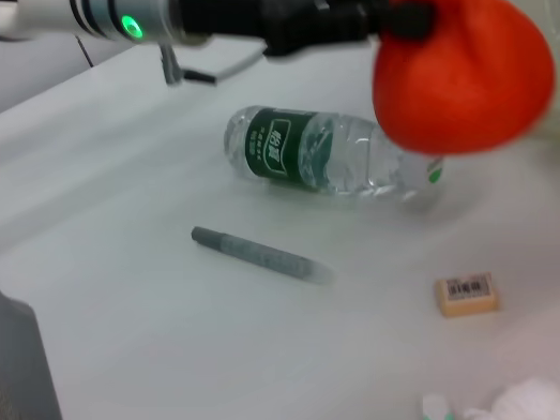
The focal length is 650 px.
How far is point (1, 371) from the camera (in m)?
1.137
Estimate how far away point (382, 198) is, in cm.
49.5
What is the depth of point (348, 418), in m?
0.360
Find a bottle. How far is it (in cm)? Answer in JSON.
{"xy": [332, 153], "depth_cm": 47.9}
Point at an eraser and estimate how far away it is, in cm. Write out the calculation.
Location: (460, 296)
Edges: (464, 277), (470, 314)
Size in pixels = √((470 - 464)² + (314 - 277)²) = 37 px
Actual size ≈ 2.3 cm
Depth = focal length · actual size / size in pixels = 650 · 2.3 / 37 = 40.4 cm
